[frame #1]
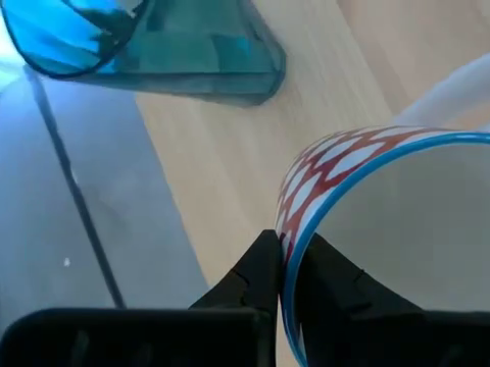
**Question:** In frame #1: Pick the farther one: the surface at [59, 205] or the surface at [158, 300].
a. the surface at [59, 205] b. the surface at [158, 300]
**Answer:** a

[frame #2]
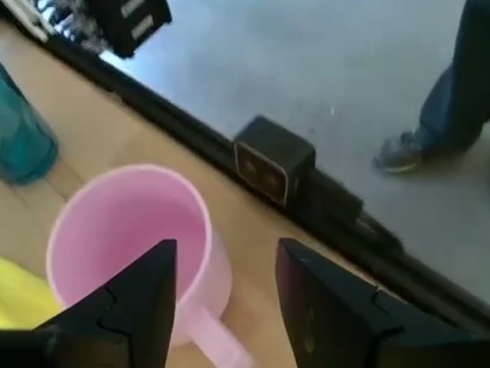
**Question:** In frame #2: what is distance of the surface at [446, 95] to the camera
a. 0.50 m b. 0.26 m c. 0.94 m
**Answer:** c

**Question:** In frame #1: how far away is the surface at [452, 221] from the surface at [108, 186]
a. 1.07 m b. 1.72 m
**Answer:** b

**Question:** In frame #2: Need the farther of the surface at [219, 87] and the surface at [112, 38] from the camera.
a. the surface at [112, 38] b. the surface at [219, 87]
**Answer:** b

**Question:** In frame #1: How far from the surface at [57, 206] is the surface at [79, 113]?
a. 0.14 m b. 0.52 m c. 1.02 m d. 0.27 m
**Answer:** b

